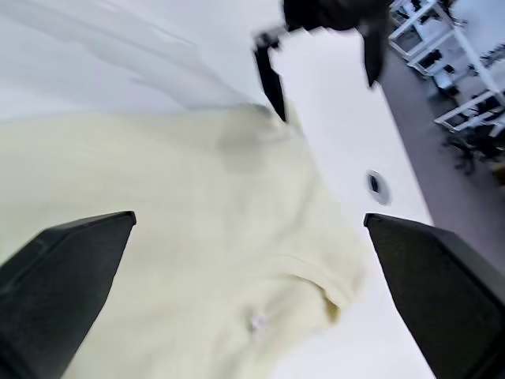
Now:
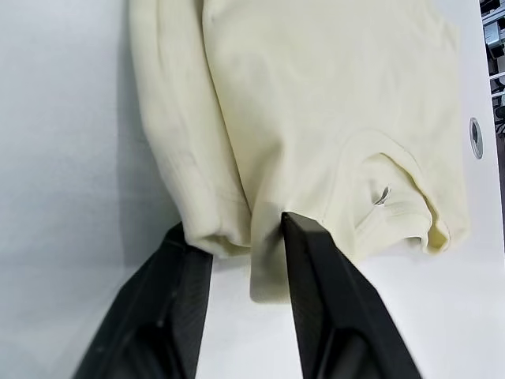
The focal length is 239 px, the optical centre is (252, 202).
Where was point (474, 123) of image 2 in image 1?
[373, 176]
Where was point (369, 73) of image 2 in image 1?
[201, 173]
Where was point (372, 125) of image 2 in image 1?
[209, 216]
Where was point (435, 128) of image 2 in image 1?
[303, 197]
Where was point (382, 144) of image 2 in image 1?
[224, 230]
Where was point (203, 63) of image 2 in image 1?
out of view
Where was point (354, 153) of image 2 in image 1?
[182, 247]
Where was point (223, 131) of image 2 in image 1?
out of view
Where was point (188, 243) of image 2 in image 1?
on the gripper
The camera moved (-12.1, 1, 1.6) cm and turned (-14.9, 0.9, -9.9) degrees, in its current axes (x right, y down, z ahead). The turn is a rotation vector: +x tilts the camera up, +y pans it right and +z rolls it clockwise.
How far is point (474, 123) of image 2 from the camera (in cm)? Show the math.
In image 1: (373, 176)
Lens distortion: small
Without the rotation = (373, 176) rotated by (14.9, -0.9, 9.9) degrees = (383, 133)
Parallax in x = 383 - 474 = -91 px
Pixels from centre = 383 - 252 = 131 px
Depth = (focal length * move right - pixels from centre * move ahead) / parallax = (239 * (-12.1) - 131 * 1.6) / (-91) = (-2891.9 - 209.6) / (-91) = -3101.5 / (-91) = 34.1 cm
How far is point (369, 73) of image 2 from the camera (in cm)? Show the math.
In image 1: (201, 173)
Lens distortion: small
Without the rotation = (201, 173) rotated by (14.9, -0.9, 9.9) degrees = (205, 97)
Parallax in x = 205 - 369 = -164 px
Pixels from centre = 205 - 252 = -47 px
Depth = (focal length * move right - pixels from centre * move ahead) / parallax = (239 * (-12.1) - (-47) * 1.6) / (-164) = (-2891.9 - (-75.2)) / (-164) = -2816.7 / (-164) = 17.2 cm
